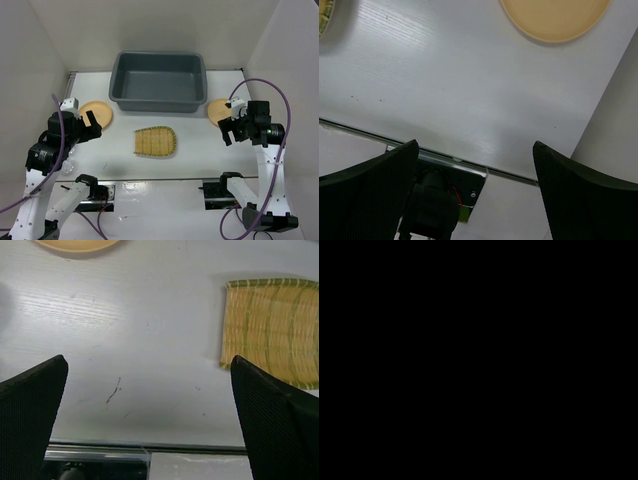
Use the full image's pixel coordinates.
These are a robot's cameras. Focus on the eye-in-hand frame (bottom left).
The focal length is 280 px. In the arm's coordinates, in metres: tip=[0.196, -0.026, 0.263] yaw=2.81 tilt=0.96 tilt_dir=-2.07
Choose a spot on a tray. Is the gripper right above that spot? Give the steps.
Tray: at (284, 332)
Spot straight below the gripper: (114, 349)
Gap right in the picture: about 0.270 m
Gap up in the picture: about 0.026 m
Picture right, in the arm's axes = (cos(yaw), sin(yaw)) = (cos(2.81), sin(2.81)) = (-0.946, 0.326)
Picture up, in the arm's axes = (-sin(yaw), cos(yaw)) = (-0.326, -0.946)
Move = gap right * picture right + gap up * picture up = 0.270 * (-0.946, 0.326) + 0.026 * (-0.326, -0.946) = (-0.264, 0.063) m
Goal = tip + move = (0.196, -0.026) + (-0.264, 0.063) = (-0.068, 0.037) m
Distance to move = sqrt((-0.264)^2 + 0.063^2) = 0.271 m
Lined up (within 0.02 m)? 0.271 >= 0.02, so no
